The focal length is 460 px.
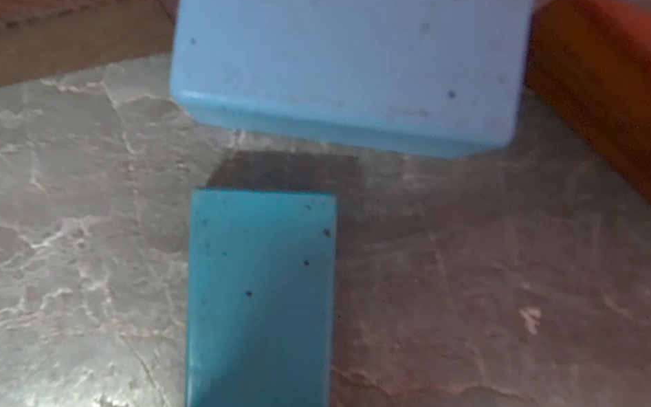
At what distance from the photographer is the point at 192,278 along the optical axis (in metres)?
0.090

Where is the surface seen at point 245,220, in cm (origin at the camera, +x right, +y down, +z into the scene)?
(-1.7, 0.3, 9.1)

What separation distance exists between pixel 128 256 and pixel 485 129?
0.078 m

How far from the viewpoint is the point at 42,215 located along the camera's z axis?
100mm

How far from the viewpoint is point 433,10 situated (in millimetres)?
79

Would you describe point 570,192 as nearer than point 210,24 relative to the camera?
No

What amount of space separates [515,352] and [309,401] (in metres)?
0.050

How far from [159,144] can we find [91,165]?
0.054ft

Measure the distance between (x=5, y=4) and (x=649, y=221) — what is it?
0.446ft

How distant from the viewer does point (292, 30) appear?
0.077 meters

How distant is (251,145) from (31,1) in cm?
5.0

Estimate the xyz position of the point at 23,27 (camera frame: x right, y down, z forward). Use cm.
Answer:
(-5.3, -2.9, 7.4)

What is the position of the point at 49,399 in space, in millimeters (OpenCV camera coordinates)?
(-66, 43, 101)

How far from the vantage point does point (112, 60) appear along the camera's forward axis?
99mm

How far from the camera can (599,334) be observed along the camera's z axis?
4.46 inches

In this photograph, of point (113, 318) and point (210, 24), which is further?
point (113, 318)

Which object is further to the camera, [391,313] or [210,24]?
[391,313]

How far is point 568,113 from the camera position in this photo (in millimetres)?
108

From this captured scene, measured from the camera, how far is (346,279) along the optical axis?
107 millimetres

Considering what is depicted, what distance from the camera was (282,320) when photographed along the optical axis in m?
0.091
